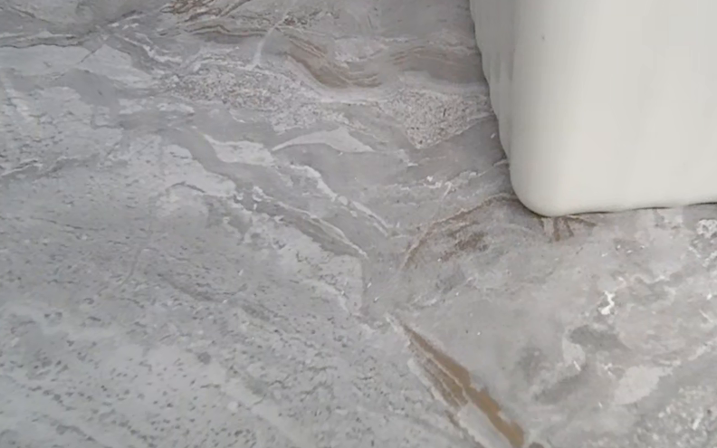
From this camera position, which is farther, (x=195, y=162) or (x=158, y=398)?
(x=195, y=162)

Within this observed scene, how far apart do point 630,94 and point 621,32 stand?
2.0 cm

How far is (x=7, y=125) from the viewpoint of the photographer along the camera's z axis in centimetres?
27.7

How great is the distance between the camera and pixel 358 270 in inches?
7.95

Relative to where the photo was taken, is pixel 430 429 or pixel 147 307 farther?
pixel 147 307

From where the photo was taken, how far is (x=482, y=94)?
253 mm

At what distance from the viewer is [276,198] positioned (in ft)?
0.749

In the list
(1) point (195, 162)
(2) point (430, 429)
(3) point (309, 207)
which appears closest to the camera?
(2) point (430, 429)

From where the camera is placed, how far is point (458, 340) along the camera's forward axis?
17.9 centimetres

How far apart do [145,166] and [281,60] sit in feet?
0.249

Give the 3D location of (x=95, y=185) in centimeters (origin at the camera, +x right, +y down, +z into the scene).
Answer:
(-9.5, -1.2, 24.6)

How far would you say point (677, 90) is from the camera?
15.6 cm

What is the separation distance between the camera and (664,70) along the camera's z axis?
0.151m

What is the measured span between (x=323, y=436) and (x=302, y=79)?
0.156 metres

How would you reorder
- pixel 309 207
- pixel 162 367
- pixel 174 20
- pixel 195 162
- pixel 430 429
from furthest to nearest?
1. pixel 174 20
2. pixel 195 162
3. pixel 309 207
4. pixel 162 367
5. pixel 430 429

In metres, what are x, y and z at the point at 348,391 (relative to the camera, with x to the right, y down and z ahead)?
(-0.002, 0.045, 0.174)

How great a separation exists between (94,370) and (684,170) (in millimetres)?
188

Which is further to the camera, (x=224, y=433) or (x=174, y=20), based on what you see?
(x=174, y=20)

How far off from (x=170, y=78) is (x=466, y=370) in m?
0.187

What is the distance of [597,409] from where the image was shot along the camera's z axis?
0.158 metres

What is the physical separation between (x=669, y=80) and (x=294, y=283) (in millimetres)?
125

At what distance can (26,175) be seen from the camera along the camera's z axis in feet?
0.836

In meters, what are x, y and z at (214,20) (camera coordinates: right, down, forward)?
(-0.066, -0.091, 0.316)
